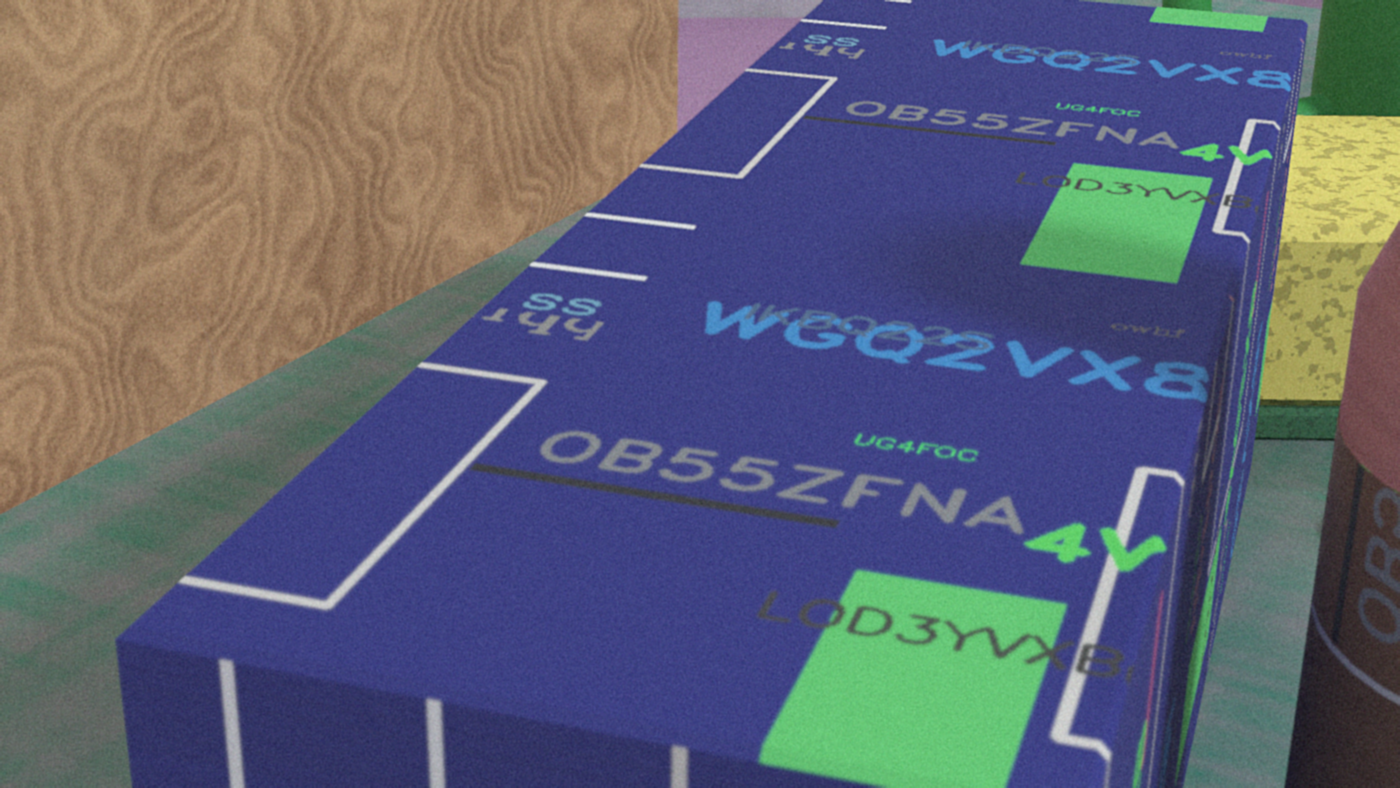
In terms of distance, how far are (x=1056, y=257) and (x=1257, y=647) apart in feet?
0.317

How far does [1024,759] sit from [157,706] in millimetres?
64

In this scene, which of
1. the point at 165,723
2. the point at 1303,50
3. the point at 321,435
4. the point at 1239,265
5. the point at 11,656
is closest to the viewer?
the point at 165,723

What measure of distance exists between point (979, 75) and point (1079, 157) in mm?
36

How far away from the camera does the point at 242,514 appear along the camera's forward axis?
33.9cm

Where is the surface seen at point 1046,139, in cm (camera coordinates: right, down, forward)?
(4.3, -3.2, 27.1)

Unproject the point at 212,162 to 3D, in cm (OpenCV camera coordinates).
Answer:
(-12.6, -6.0, 56.5)

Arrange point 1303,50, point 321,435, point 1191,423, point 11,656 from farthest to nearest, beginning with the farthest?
point 321,435
point 1303,50
point 11,656
point 1191,423

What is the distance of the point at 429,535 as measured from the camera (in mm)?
175

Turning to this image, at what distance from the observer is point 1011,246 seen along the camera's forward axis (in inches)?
9.31

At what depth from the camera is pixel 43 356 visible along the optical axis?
52.7 cm

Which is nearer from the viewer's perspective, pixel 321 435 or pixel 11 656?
pixel 11 656

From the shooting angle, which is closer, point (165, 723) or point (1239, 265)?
point (165, 723)

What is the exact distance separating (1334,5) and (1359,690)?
281 millimetres

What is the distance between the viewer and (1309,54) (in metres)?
0.588

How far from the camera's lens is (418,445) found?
19.0cm

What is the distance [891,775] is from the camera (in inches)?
5.72

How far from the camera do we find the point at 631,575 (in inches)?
6.66

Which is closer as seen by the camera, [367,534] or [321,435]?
[367,534]

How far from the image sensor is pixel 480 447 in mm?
190

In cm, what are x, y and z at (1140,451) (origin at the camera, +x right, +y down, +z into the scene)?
(3.8, 0.5, 19.0)
